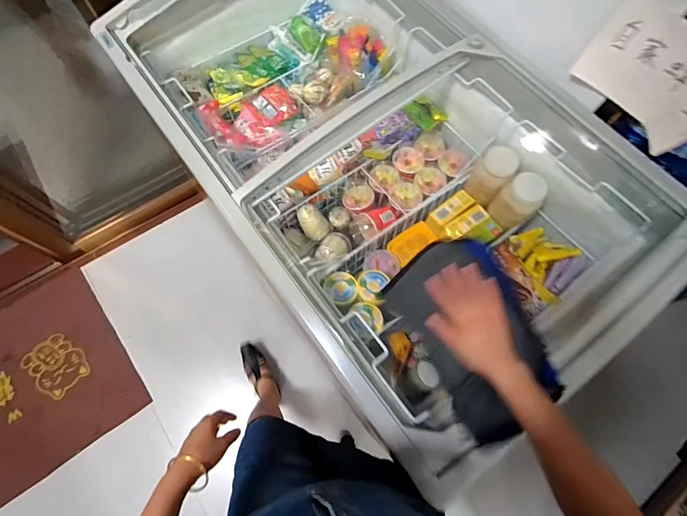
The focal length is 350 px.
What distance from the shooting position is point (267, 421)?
31.08 inches

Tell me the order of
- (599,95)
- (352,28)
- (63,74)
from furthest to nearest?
(63,74), (352,28), (599,95)

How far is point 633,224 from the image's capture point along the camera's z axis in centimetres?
67.4

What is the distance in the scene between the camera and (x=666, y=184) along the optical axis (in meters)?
0.621

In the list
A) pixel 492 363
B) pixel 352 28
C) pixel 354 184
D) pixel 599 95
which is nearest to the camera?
pixel 492 363

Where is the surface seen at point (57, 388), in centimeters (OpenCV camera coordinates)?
(-108.0, 49.2, 131.0)

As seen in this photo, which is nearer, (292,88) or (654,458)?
(292,88)

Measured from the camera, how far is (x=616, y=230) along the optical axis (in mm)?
707

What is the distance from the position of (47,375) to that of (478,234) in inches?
63.30

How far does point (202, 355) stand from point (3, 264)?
2.917 ft

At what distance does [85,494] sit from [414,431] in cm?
136.7

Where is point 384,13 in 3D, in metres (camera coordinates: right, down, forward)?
(0.106, -0.624, 0.889)

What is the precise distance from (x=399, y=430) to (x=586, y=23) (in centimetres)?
77.6

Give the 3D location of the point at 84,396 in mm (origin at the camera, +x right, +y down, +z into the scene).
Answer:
(-993, 531, 1331)

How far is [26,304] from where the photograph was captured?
144.2cm

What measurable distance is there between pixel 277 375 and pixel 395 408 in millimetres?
907

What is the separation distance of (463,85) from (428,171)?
8.13 inches

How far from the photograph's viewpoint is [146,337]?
137.2 cm

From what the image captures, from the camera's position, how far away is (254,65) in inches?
39.47

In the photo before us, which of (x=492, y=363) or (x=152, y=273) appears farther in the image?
(x=152, y=273)

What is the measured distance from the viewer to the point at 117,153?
1.802m

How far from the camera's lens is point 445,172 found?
89.6cm

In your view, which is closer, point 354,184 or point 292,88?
point 354,184
